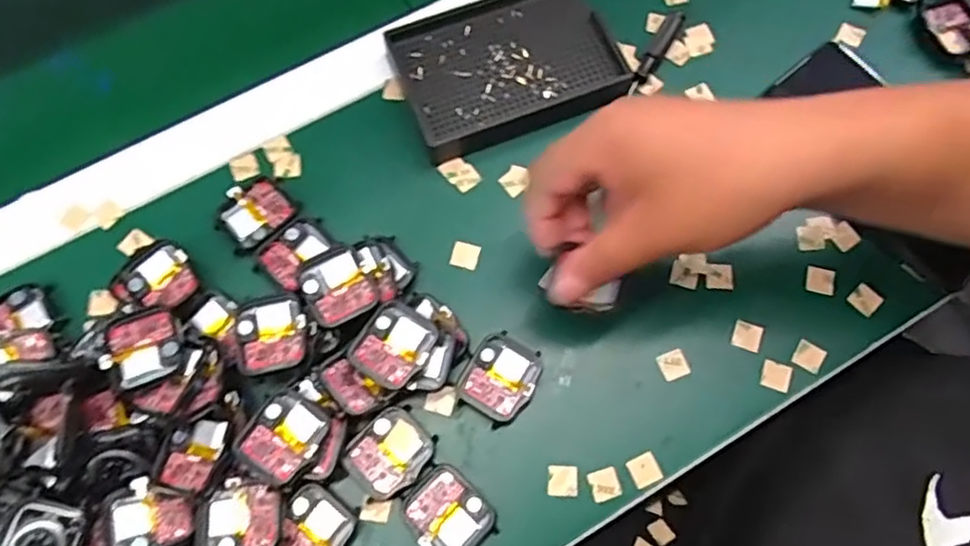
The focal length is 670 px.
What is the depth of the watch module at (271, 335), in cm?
35.9
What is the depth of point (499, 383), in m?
0.367
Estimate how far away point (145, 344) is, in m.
0.344
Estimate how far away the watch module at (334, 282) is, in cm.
37.2
